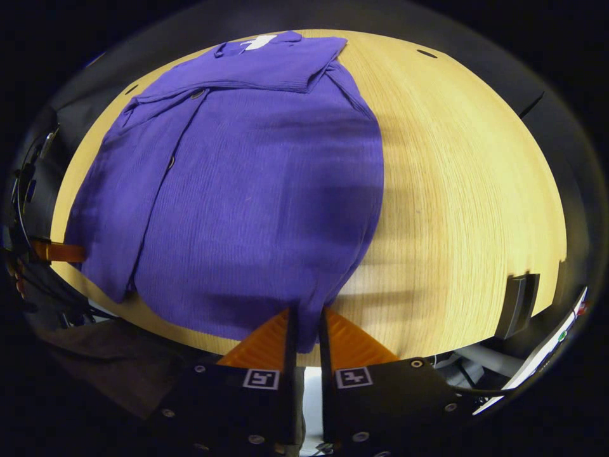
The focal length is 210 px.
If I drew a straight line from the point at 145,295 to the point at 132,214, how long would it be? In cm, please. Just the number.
9.1
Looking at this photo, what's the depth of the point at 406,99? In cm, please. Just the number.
16.9
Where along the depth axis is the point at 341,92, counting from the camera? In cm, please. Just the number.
16.6
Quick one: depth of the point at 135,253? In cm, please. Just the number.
14.2
